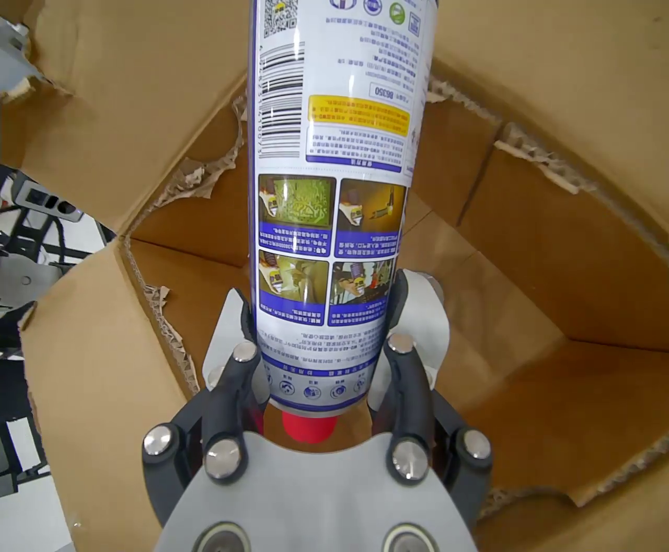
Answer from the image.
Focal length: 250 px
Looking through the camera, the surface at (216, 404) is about 2.7in away.
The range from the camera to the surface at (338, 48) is 2.5in.
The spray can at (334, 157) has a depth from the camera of 2.8in.
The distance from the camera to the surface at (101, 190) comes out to 6.5in.
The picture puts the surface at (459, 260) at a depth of 10.1in.
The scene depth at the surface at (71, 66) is 5.1in.
